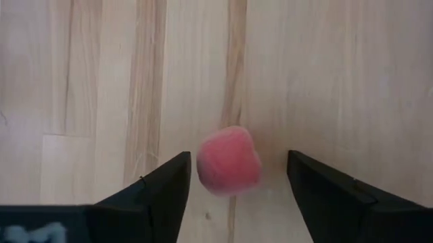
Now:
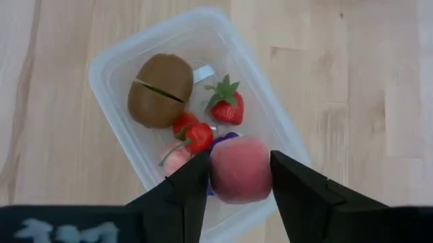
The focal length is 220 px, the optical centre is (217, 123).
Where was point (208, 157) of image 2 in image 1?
on the gripper
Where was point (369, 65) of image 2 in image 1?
out of view
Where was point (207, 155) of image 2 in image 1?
on the gripper
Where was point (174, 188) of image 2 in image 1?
on the gripper
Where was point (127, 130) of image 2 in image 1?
out of view
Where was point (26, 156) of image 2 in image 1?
[260, 107]
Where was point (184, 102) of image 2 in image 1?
out of view
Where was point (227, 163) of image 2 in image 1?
moved
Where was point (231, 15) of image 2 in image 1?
out of view
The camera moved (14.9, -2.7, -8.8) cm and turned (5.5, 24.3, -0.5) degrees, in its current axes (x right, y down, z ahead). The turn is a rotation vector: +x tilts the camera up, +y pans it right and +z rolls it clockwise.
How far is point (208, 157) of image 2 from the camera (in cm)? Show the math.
Match in image 1: it moves with the camera, so can't triangulate
Estimated depth: about 10.0 cm
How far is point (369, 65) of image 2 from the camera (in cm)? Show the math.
Match in image 1: out of view, so can't triangulate
Estimated depth: about 25.5 cm
